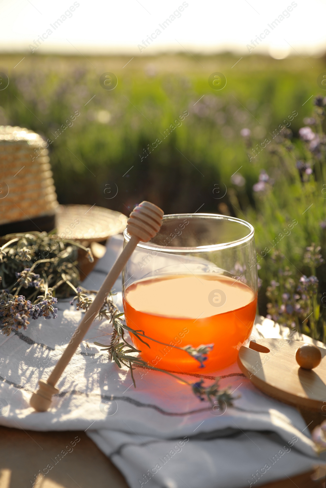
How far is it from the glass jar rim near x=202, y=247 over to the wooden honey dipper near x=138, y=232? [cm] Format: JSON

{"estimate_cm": 4.6}

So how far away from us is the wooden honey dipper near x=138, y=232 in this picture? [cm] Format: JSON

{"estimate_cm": 44.4}

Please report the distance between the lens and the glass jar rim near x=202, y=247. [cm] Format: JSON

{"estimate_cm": 45.0}

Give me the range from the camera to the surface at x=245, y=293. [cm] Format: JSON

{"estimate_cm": 48.6}

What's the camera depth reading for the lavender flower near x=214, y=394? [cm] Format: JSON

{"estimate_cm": 41.0}

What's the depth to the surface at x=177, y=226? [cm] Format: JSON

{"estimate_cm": 52.9}

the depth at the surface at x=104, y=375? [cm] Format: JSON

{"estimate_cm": 47.6}

